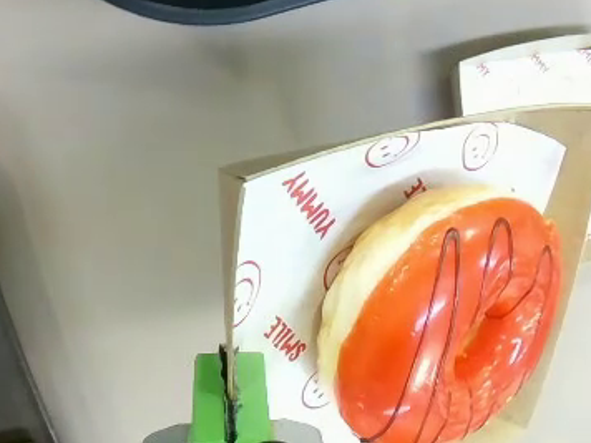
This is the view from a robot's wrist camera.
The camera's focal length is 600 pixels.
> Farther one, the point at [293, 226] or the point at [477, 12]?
The point at [477, 12].
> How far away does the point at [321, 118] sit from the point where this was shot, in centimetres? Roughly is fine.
34 centimetres.
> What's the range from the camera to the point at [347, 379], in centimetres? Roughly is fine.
15 centimetres.
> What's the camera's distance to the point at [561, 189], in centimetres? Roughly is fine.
19 centimetres.
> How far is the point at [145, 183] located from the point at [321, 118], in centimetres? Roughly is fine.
11 centimetres.
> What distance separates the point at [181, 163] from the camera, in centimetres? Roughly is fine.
33 centimetres.
